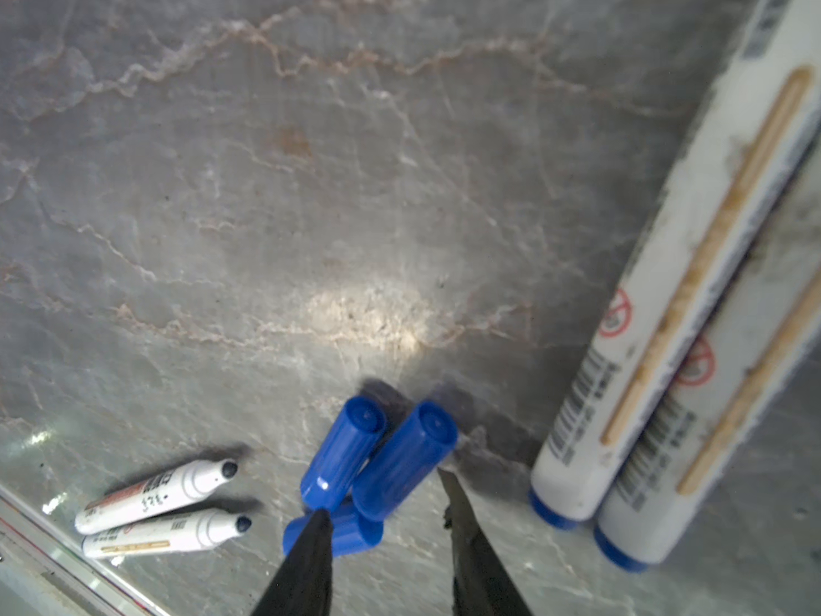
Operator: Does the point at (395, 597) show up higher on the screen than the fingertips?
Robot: no
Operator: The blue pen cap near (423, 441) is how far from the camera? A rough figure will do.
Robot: ~91mm
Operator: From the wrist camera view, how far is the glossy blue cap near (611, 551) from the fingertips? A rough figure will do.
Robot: ~51mm
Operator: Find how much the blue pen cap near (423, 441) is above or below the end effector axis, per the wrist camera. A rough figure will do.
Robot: up 21mm
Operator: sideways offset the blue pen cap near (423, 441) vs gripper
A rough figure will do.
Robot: right 9mm
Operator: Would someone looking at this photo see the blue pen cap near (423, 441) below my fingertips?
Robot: no
